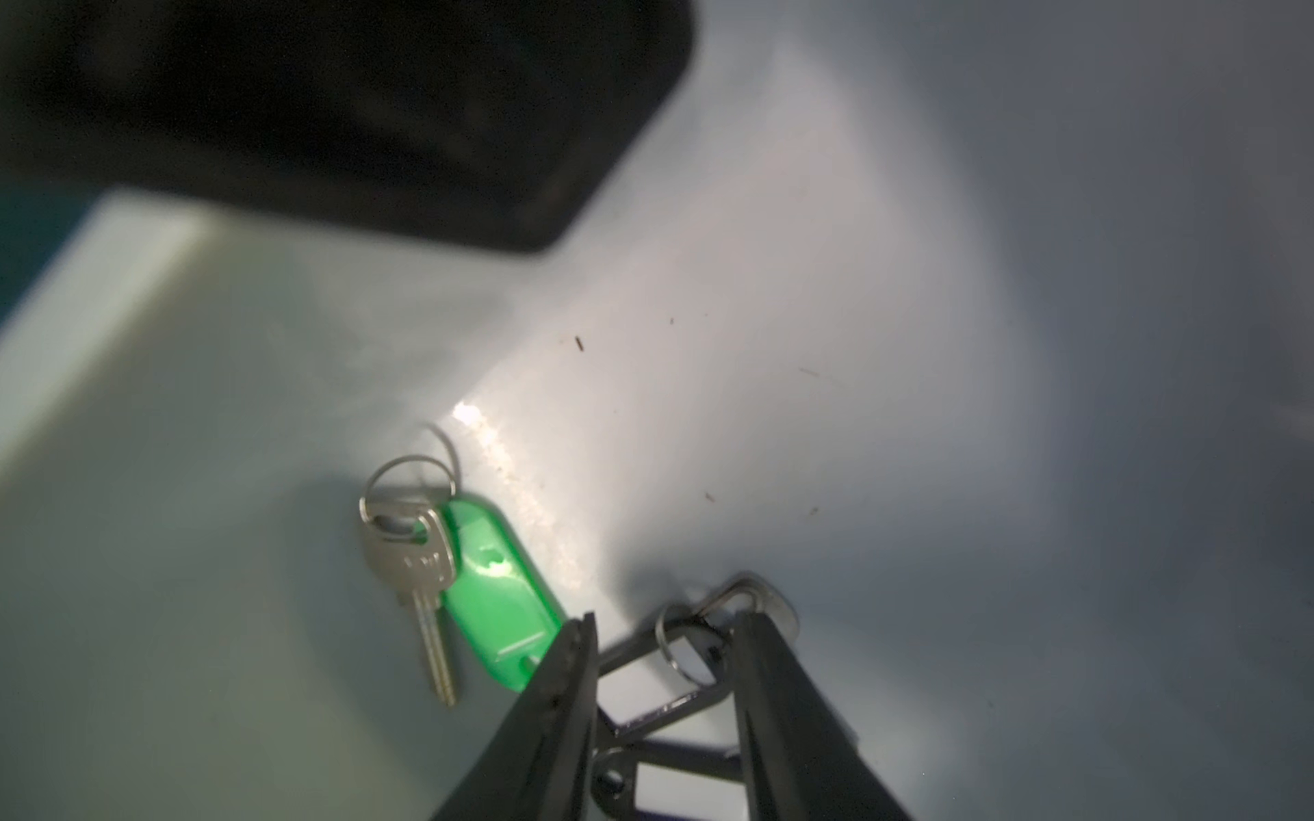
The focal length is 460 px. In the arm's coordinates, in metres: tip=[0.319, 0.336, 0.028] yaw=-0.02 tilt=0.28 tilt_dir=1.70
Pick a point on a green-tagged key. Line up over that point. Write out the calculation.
Green-tagged key: at (497, 596)
Going straight down, the gripper lands at: (676, 629)
Offset right in the picture ~ -0.040 m
Offset up in the picture ~ 0.008 m
Picture right, in the arm's axes = (cos(yaw), sin(yaw)) = (cos(-0.02), sin(-0.02)) = (1.000, -0.020)
Picture up, in the arm's axes = (-sin(yaw), cos(yaw)) = (0.020, 1.000)
Move = offset right * picture right + offset up * picture up = -0.040 * (1.000, -0.020) + 0.008 * (0.020, 1.000) = (-0.040, 0.009) m
Target = tip + move = (0.319, 0.336) + (-0.040, 0.009) = (0.279, 0.345) m
Length of the move = sqrt((-0.040)**2 + 0.009**2) = 0.041 m
Already lined up (within 0.02 m)? 0.041 >= 0.02, so no
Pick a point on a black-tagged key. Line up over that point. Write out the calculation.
Black-tagged key: at (668, 709)
Going straight down, the gripper lands at: (676, 629)
Offset right in the picture ~ -0.002 m
Offset up in the picture ~ -0.020 m
Picture right, in the arm's axes = (cos(yaw), sin(yaw)) = (cos(-0.02), sin(-0.02)) = (1.000, -0.020)
Picture up, in the arm's axes = (-sin(yaw), cos(yaw)) = (0.020, 1.000)
Move = offset right * picture right + offset up * picture up = -0.002 * (1.000, -0.020) + (-0.020) * (0.020, 1.000) = (-0.002, -0.020) m
Target = tip + move = (0.319, 0.336) + (-0.002, -0.020) = (0.317, 0.316) m
Length of the move = sqrt((-0.002)**2 + (-0.020)**2) = 0.02010 m
Already lined up (within 0.02 m)? 0.02010 >= 0.02, so no
